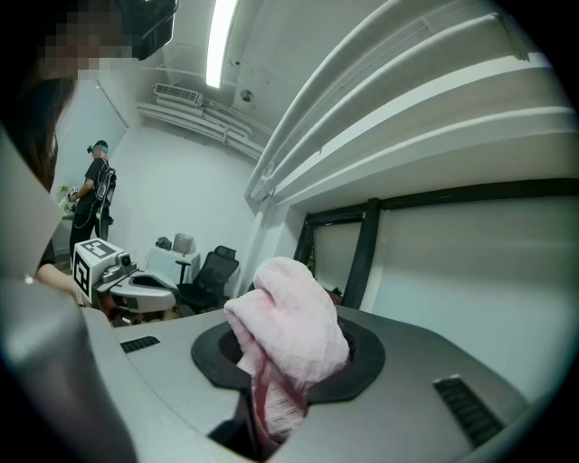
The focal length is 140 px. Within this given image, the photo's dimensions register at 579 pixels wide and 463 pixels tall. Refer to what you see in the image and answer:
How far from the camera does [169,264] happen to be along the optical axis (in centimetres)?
145.1

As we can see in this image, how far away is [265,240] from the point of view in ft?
6.88

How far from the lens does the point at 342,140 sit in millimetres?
795

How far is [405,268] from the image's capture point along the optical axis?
2.172ft

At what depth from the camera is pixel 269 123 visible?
2027mm

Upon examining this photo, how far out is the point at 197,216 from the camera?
2089 mm

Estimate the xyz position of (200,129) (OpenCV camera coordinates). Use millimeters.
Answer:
(-1530, -1749, 1731)

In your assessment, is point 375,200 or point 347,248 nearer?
point 375,200

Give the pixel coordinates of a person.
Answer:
(91,196)

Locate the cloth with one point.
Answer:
(292, 335)

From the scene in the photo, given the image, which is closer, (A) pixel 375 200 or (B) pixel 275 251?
(A) pixel 375 200

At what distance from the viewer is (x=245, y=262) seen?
2023mm

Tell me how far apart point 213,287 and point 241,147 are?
228.1cm

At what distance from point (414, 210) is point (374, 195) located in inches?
11.64

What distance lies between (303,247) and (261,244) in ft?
2.68

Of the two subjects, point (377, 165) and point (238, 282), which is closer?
point (377, 165)

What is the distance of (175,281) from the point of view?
57.90 inches

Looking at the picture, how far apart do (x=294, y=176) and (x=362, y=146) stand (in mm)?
868

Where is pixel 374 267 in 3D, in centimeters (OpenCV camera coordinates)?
(57.4, 23.8, 83.8)
